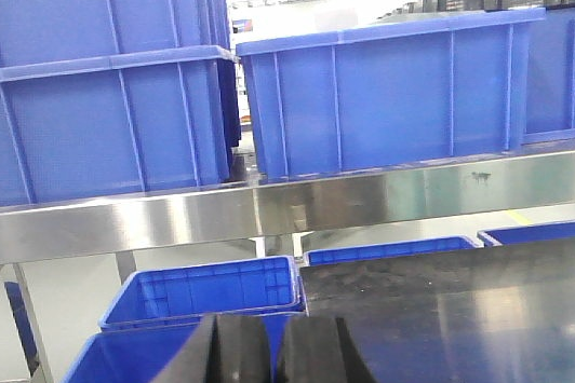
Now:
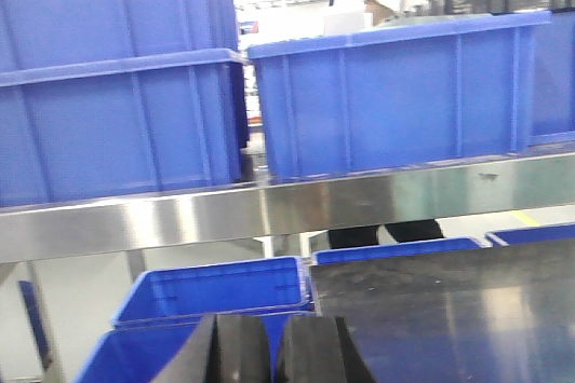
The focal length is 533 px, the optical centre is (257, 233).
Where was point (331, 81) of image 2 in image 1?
[321, 79]
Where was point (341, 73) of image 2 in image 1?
[332, 71]
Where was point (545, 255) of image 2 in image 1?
[538, 255]
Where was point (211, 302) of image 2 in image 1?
[202, 303]
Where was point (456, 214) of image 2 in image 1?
[449, 214]
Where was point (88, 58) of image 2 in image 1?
[72, 55]
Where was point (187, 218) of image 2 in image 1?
[178, 218]
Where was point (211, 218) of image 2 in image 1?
[199, 219]
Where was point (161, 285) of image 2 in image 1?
[151, 286]
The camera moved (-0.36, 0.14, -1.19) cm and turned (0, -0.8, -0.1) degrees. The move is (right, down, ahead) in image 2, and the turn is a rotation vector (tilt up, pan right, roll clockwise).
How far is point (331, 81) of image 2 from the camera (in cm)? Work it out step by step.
Match in image 1: (321, 79)
Lens distortion: small
With the camera's turn undone = (321, 79) rotated by (0, 0.8, 0.1) degrees = (329, 79)
Parallax in x = 329 - 331 = -2 px, too small to triangulate
Depth ≈ 61.8 cm
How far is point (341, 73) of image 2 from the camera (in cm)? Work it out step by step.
Match in image 1: (332, 71)
Lens distortion: small
With the camera's turn undone = (332, 71) rotated by (0, 0.8, 0.1) degrees = (340, 71)
Parallax in y = 71 - 73 = -2 px, too small to triangulate
Depth ≈ 61.3 cm
